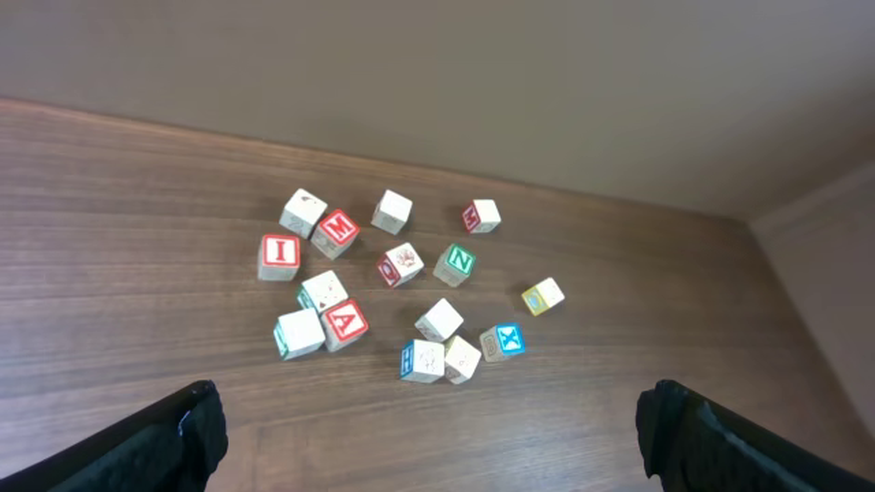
If the next step is backing off from the pale cube at (298, 334), which way, left or right in the camera image, should the gripper head? right
Mirror this picture across its vertical midline: is the baseball cube at (305, 207) now left or right of centre? right
Should the operator aim the camera further right or left to push the baseball cube at (305, 207) out of the frame sooner? right
